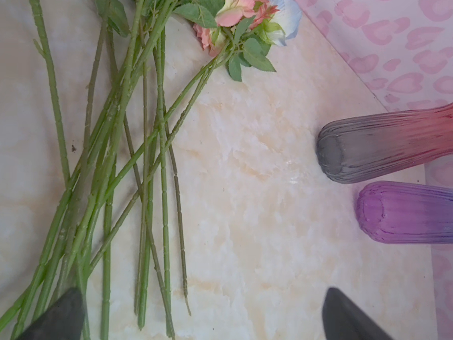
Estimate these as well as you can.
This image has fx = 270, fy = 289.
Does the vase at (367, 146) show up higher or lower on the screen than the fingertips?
Higher

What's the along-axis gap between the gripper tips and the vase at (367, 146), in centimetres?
Approximately 29.6 cm

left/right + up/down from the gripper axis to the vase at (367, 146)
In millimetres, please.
253 mm to the right; 89 mm down

